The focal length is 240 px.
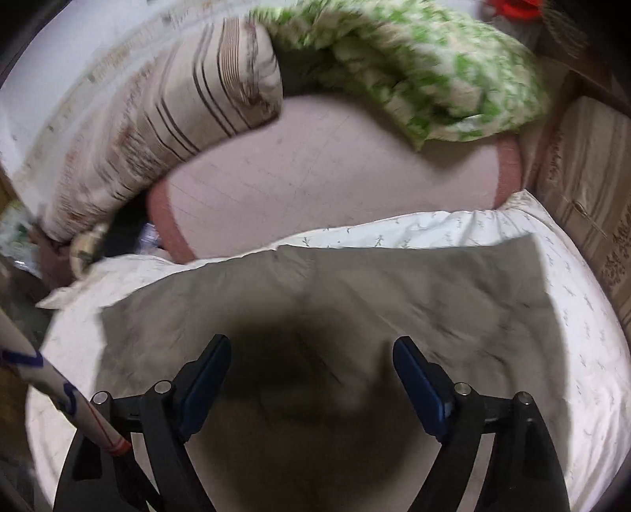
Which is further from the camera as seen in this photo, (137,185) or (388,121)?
(137,185)

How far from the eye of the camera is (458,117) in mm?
232

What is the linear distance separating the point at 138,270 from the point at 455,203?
0.672 m

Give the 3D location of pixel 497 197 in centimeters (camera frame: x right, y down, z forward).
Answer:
(37.1, -15.0, 36.1)

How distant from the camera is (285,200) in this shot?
38.2 cm

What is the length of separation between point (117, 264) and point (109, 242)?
0.086 m

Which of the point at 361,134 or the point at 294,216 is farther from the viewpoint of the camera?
the point at 294,216

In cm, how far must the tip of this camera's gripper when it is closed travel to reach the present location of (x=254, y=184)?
31.5

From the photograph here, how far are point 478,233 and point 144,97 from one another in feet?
2.058

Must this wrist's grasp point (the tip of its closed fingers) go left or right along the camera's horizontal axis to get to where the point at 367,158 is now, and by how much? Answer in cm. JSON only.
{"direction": "right", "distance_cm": 8.7}

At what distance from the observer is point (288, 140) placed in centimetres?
35.0

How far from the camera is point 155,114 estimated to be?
0.266 metres

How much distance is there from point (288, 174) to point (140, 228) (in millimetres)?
413

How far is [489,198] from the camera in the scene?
0.364 metres

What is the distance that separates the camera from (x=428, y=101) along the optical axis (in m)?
0.246

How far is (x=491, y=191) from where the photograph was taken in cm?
35.5

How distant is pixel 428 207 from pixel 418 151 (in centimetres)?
10.2

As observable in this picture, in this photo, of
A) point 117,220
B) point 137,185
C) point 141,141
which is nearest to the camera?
point 141,141

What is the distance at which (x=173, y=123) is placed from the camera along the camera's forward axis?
28.6 centimetres

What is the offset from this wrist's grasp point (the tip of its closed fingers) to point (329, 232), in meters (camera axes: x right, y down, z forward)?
(0.029, -0.102, 0.272)

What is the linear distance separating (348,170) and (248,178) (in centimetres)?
16.3

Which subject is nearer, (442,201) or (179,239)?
(442,201)

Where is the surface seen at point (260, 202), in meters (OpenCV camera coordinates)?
(-0.086, -0.116, 0.383)

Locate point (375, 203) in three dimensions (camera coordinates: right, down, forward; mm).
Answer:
(106, -114, 381)

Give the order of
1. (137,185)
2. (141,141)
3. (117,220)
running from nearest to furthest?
(141,141), (137,185), (117,220)

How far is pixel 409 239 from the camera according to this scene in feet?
1.165
